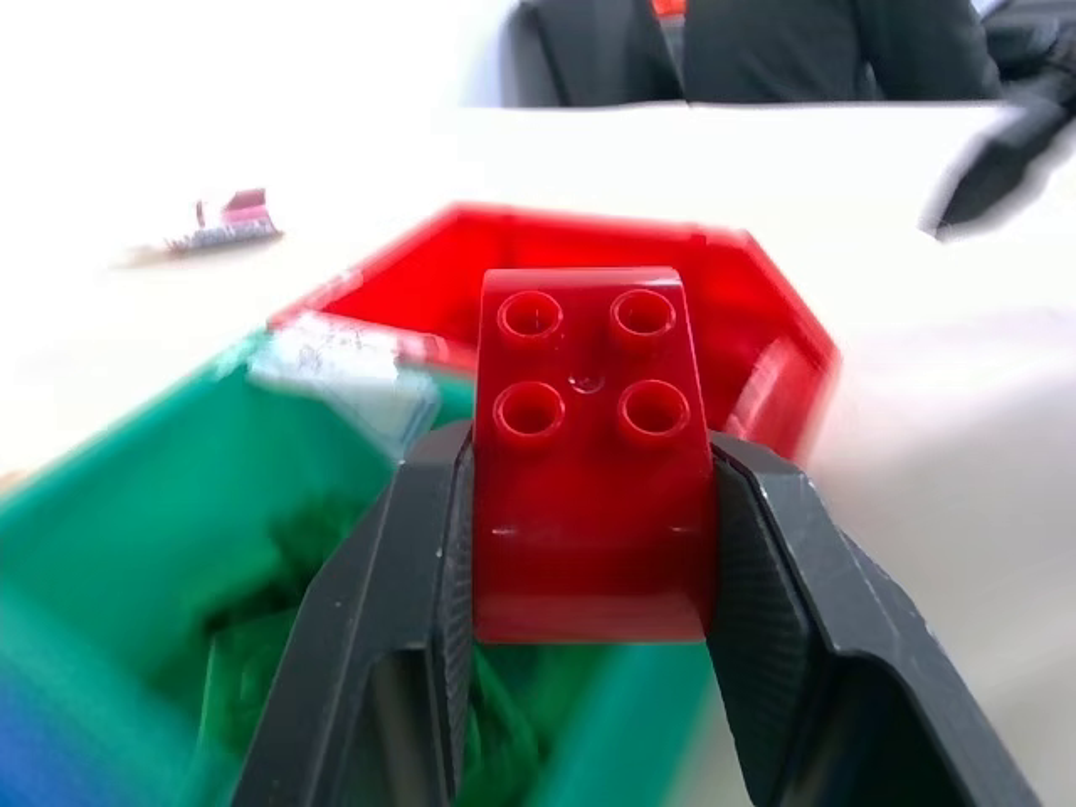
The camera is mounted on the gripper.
Estimate depth: the red block located at (x=596, y=537). Measure in inches. Round it. Answer in JSON. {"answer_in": 3}
Looking at the red block located at (x=596, y=537), how wide is it (inches)? Round it. Answer in JSON. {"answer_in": 1}
How long is the red block located at (x=596, y=537) from one end to the other (inches)? Round it. Answer in JSON. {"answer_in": 2}
